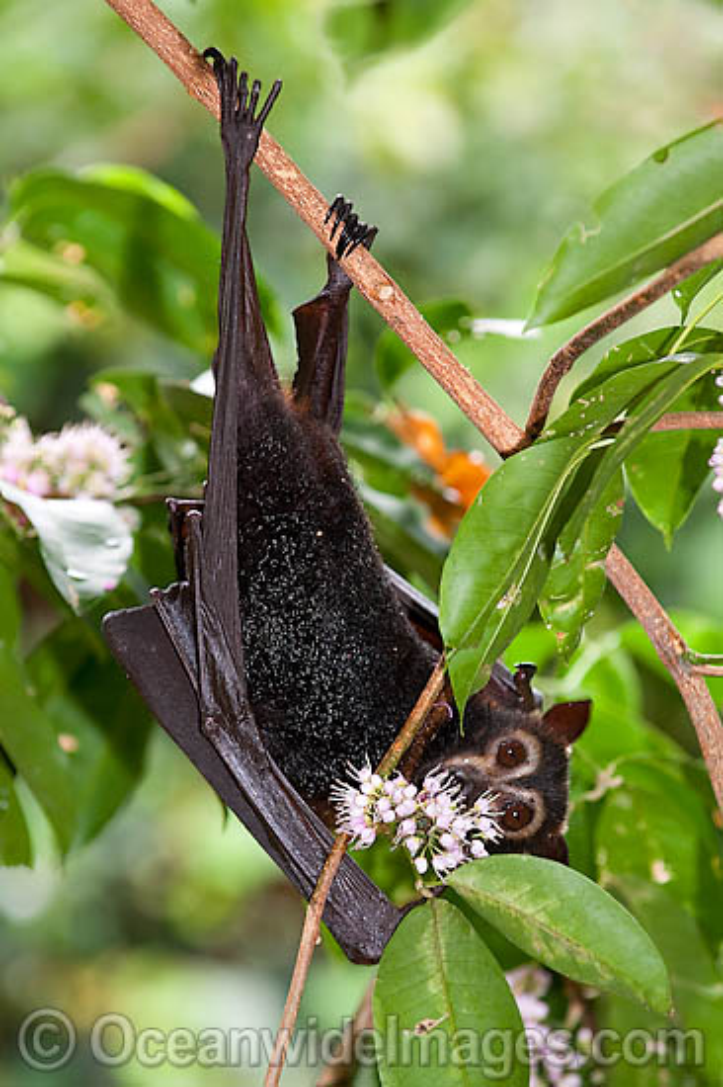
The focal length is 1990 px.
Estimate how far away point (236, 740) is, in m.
0.743
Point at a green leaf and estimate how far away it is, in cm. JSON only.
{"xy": [131, 246], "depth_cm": 98.5}
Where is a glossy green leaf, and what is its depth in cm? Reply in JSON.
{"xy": [502, 558], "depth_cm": 64.8}
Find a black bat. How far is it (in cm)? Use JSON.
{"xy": [311, 603], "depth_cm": 79.2}
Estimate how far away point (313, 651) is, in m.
0.789
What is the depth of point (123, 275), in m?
1.002
